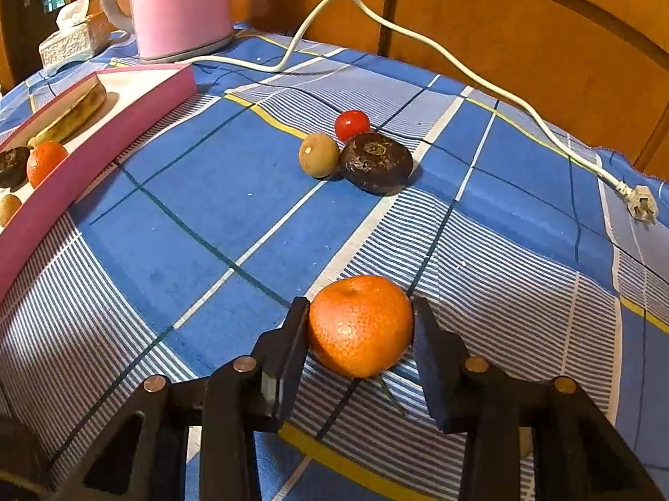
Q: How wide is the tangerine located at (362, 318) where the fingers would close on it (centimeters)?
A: The real-world width of the tangerine located at (362, 318) is close to 3.8 centimeters.
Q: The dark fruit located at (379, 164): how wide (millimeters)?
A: Measured across, the dark fruit located at (379, 164) comes to 42 millimeters.
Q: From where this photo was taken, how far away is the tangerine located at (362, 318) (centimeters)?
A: The depth of the tangerine located at (362, 318) is 10.1 centimeters.
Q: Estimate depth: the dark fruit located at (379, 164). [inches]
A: Measured from the camera, the dark fruit located at (379, 164) is 6.9 inches away.
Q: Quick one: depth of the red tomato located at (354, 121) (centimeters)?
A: From the lens, the red tomato located at (354, 121) is about 20.4 centimeters away.
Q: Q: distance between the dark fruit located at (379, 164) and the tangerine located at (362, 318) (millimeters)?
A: Between the dark fruit located at (379, 164) and the tangerine located at (362, 318), the distance is 100 millimeters.
